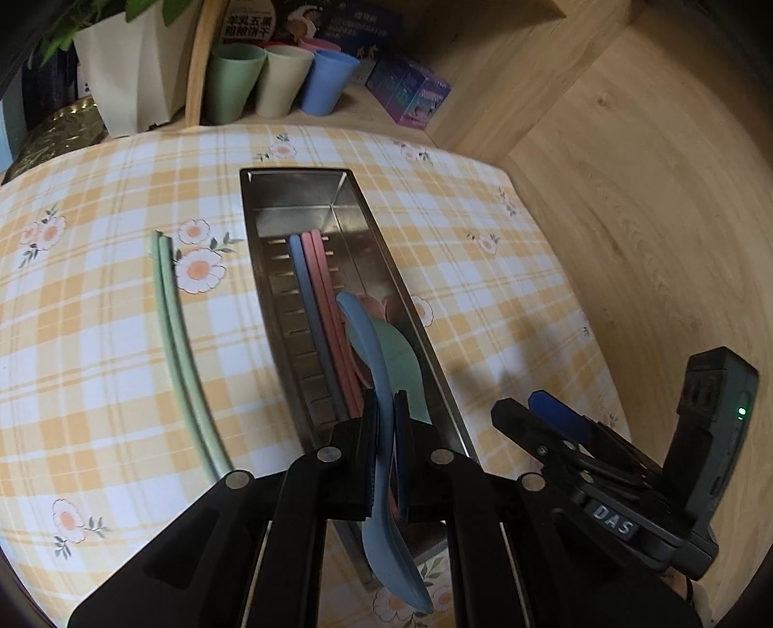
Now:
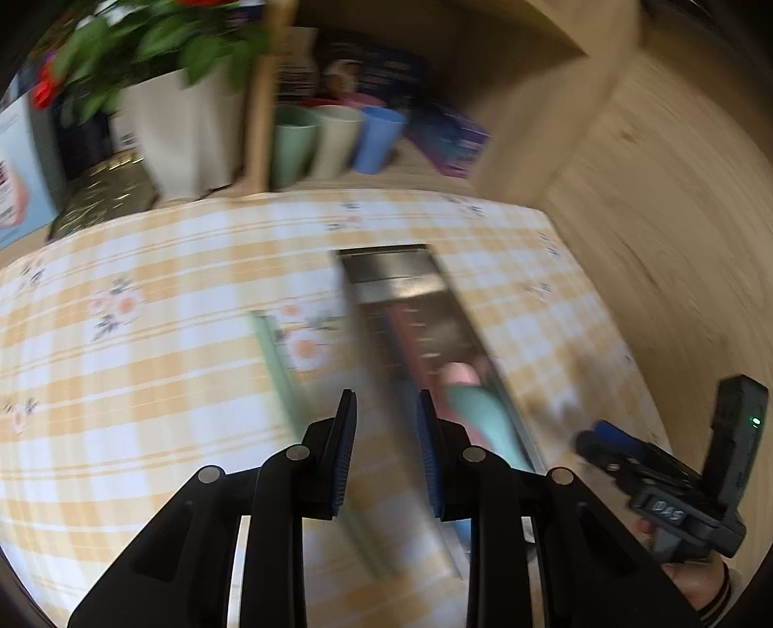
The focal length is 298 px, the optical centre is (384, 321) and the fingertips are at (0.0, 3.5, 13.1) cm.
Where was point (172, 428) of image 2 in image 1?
[65, 350]
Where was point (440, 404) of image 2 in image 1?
[338, 340]
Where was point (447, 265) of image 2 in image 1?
[379, 201]
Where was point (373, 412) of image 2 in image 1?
[262, 342]
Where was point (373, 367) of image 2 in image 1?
[268, 293]
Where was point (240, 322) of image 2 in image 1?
[142, 242]
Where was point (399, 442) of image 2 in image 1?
[286, 380]
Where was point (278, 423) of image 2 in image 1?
[157, 345]
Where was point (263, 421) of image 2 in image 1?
[144, 343]
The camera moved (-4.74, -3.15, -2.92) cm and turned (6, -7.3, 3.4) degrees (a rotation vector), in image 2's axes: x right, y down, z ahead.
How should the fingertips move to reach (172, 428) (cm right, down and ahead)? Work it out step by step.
Match in image 1: (65, 350)
Lens distortion: too large to triangulate
Estimated depth ≈ 16.0 cm
Right of the camera ≈ -14.9 cm
Down from the camera ≈ 7.5 cm
From the fingertips = (right, down, depth) - fingertips = (-14.9, 7.5, 16.0) - (0.0, 3.5, 13.1) = (-14.9, 4.0, 2.9) cm
Between the fingers? no
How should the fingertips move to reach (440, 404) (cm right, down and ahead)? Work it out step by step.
Match in image 1: (338, 340)
Lens distortion: small
Corrected for the turn = (338, 340) rotated by (-6, 7.3, -3.4) degrees = (378, 373)
Parallax in x = 378 - 440 = -62 px
Pixels from centre = 378 - 384 = -6 px
Depth = (focal length · move right - pixels from centre · move ahead) / parallax = (298 · (-4.74) - (-6) · (-2.92)) / (-62) = (-1412.52 - 17.52) / (-62) = -1430.04 / (-62) = 23.1 cm
Right of the camera ≈ 4.5 cm
Down from the camera ≈ 6.7 cm
From the fingertips = (right, down, depth) - fingertips = (4.5, 6.7, 23.1) - (0.0, 3.5, 13.1) = (4.5, 3.2, 10.0) cm
Between the fingers? no
